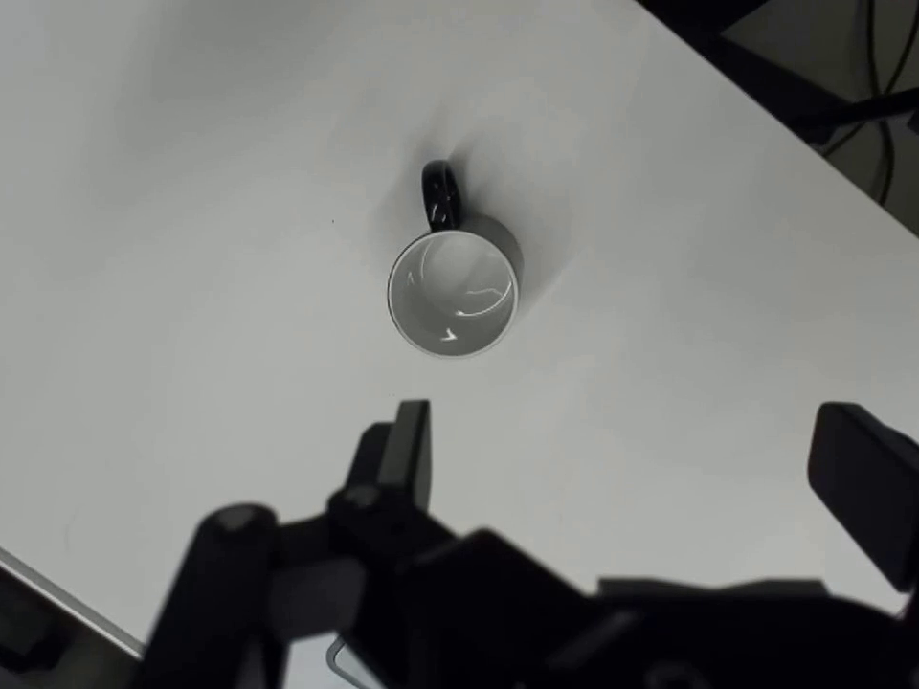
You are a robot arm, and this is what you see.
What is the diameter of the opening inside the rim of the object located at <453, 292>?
2.9 inches
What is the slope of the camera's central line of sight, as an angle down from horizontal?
72°
